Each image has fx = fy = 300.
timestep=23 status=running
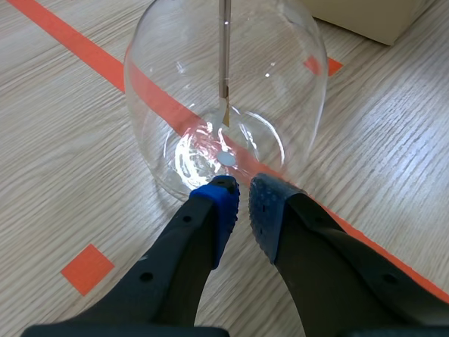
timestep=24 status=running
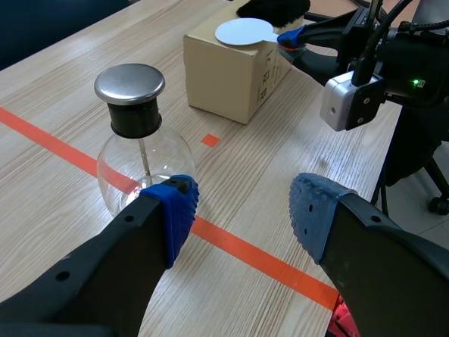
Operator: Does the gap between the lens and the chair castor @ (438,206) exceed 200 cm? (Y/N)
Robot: N
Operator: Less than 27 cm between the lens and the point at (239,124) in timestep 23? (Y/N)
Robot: Y
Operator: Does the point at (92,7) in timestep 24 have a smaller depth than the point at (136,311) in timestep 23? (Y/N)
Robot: N
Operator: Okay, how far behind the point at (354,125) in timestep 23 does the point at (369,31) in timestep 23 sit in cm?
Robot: about 4.5 cm
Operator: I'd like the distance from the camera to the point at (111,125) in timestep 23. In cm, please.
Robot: about 20.4 cm
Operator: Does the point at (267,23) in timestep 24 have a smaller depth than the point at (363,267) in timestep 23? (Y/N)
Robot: N
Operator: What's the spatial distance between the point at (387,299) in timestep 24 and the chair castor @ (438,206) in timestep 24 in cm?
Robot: about 134.2 cm
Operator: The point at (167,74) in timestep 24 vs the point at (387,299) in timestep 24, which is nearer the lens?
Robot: the point at (387,299) in timestep 24
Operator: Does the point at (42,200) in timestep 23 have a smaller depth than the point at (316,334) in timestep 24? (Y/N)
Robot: Y
